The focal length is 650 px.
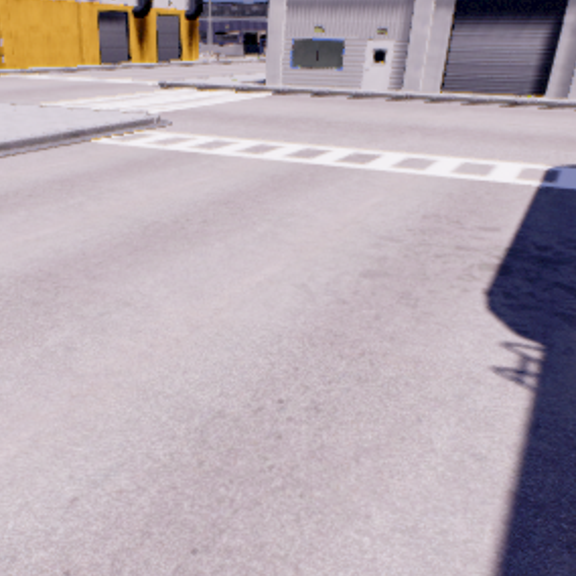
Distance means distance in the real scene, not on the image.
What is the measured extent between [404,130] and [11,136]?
12.9 meters

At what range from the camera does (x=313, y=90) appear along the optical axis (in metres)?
37.6

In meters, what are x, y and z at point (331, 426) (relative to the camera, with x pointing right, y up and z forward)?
(0.33, -1.11, 5.05)

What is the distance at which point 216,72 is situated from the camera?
202 ft

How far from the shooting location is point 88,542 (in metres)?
3.55

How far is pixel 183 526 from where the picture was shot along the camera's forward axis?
12.4 feet

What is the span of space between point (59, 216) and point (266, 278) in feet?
14.8

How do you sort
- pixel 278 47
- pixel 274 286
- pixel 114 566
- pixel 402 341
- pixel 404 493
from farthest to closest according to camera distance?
pixel 278 47, pixel 274 286, pixel 402 341, pixel 404 493, pixel 114 566

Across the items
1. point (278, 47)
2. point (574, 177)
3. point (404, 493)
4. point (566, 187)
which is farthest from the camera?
point (278, 47)

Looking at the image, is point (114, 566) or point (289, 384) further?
point (289, 384)

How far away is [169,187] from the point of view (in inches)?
530

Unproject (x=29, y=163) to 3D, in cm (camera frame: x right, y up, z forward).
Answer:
(-617, 288, 1546)

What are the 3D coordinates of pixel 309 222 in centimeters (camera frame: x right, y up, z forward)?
(29, 101, 1127)

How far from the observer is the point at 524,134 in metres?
23.8

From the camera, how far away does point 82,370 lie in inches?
223

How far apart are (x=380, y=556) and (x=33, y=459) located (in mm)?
2457

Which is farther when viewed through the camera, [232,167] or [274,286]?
[232,167]

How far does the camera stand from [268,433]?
16.1 feet

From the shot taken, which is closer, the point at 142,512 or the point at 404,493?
the point at 142,512

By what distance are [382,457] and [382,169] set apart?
12427mm

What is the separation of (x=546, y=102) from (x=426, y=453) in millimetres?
32301

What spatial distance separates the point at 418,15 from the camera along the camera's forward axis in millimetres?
37002

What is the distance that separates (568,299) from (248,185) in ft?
24.3
